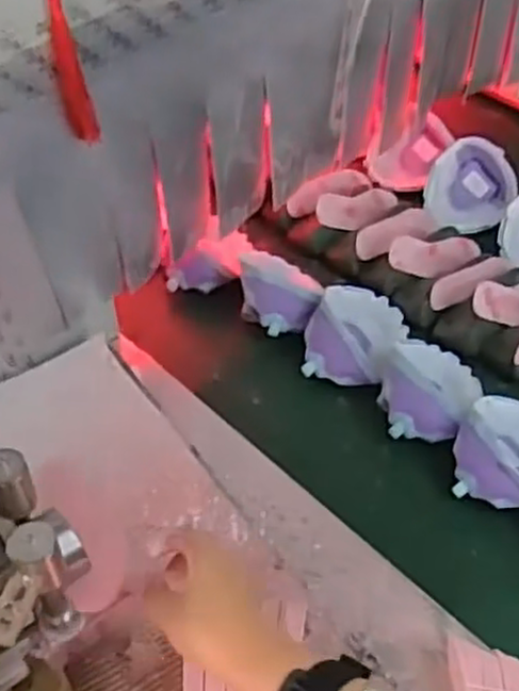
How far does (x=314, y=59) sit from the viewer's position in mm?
958

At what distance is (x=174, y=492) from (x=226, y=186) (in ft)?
1.261

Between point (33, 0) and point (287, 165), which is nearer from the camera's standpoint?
point (33, 0)

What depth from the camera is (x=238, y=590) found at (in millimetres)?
484

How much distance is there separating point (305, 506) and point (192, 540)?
278mm

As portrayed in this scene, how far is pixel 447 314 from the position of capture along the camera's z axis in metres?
0.984

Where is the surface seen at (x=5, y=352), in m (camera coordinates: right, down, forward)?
(-0.269, 0.011, 0.835)

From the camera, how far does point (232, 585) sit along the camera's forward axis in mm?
485

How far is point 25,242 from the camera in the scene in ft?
2.583

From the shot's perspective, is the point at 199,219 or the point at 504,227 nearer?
the point at 199,219

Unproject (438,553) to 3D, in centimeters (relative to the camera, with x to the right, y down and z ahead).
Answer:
(18.2, 21.0, 76.3)

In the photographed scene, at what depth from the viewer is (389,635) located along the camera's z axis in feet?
2.201

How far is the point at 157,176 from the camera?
86.8cm

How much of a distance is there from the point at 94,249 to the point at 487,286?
1.484ft

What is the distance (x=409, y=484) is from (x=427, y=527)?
5.1cm

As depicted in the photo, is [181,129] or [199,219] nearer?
[181,129]

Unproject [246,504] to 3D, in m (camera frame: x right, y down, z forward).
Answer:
(-0.013, 0.161, 0.771)

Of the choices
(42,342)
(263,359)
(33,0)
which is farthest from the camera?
(263,359)

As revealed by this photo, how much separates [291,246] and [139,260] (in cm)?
27.3

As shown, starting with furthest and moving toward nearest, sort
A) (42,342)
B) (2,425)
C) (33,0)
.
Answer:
1. (42,342)
2. (2,425)
3. (33,0)

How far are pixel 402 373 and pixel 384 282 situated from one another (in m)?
0.219

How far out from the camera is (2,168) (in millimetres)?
734

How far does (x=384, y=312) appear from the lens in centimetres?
99.9
